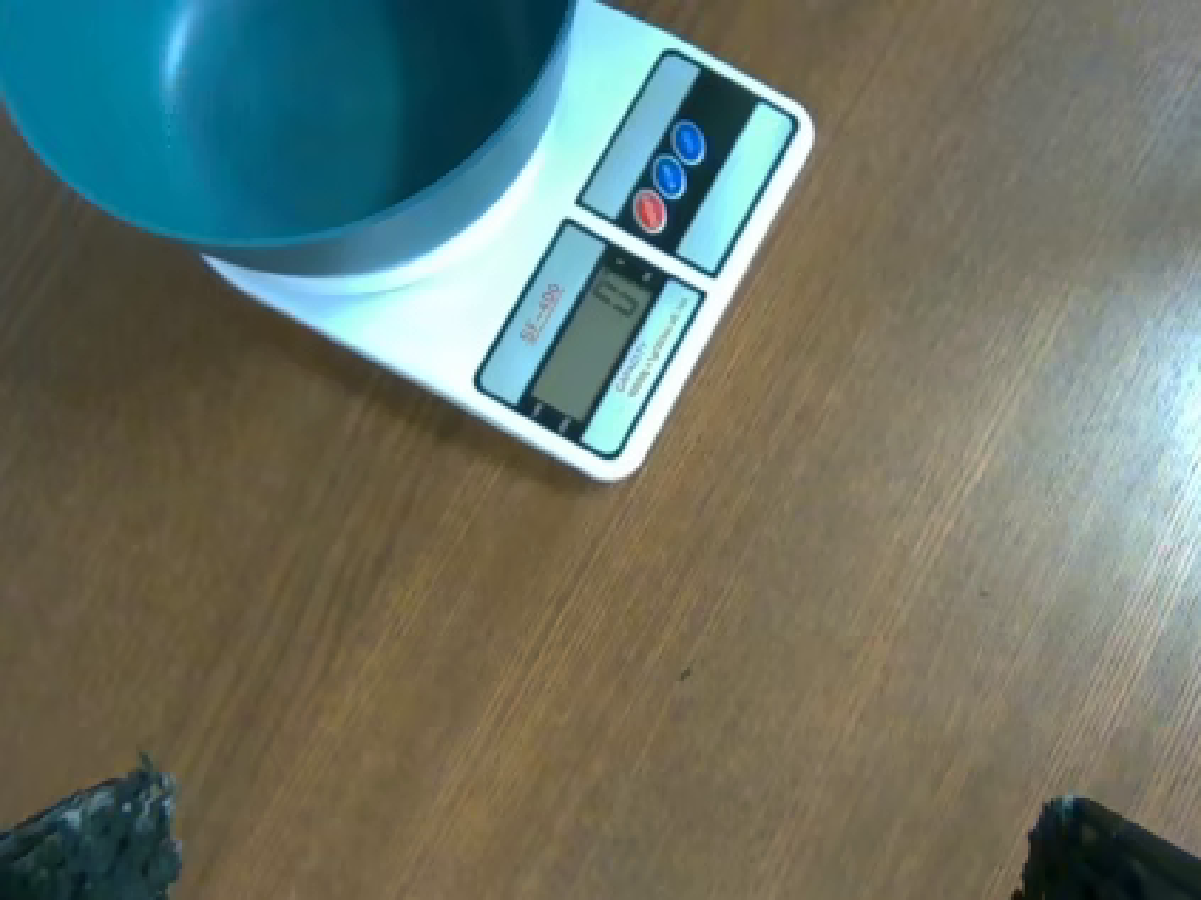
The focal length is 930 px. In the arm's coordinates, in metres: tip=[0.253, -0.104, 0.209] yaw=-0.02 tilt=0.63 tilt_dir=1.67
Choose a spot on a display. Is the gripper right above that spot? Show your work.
Display: at (609, 313)
Going straight down, the gripper lands at: (667, 725)
Offset right in the picture: about -0.020 m
Offset up in the picture: about 0.138 m
Picture right, in the arm's axes = (cos(yaw), sin(yaw)) = (cos(-0.02), sin(-0.02)) = (1.000, -0.020)
Picture up, in the arm's axes = (-sin(yaw), cos(yaw)) = (0.020, 1.000)
Move = offset right * picture right + offset up * picture up = -0.020 * (1.000, -0.020) + 0.138 * (0.020, 1.000) = (-0.017, 0.138) m
Goal = tip + move = (0.253, -0.104) + (-0.017, 0.138) = (0.236, 0.034) m
Length of the move = sqrt((-0.017)^2 + 0.138^2) = 0.139 m
Lined up (within 0.02 m)? 0.139 >= 0.02, so no
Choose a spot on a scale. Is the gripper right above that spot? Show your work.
Scale: at (546, 322)
Going straight down, the gripper lands at: (667, 725)
Offset right in the picture: about -0.041 m
Offset up in the picture: about 0.134 m
Picture right, in the arm's axes = (cos(yaw), sin(yaw)) = (cos(-0.02), sin(-0.02)) = (1.000, -0.020)
Picture up, in the arm's axes = (-sin(yaw), cos(yaw)) = (0.020, 1.000)
Move = offset right * picture right + offset up * picture up = -0.041 * (1.000, -0.020) + 0.134 * (0.020, 1.000) = (-0.038, 0.135) m
Goal = tip + move = (0.253, -0.104) + (-0.038, 0.135) = (0.215, 0.031) m
Length of the move = sqrt((-0.038)^2 + 0.135^2) = 0.140 m
Lined up (within 0.02 m)? 0.140 >= 0.02, so no
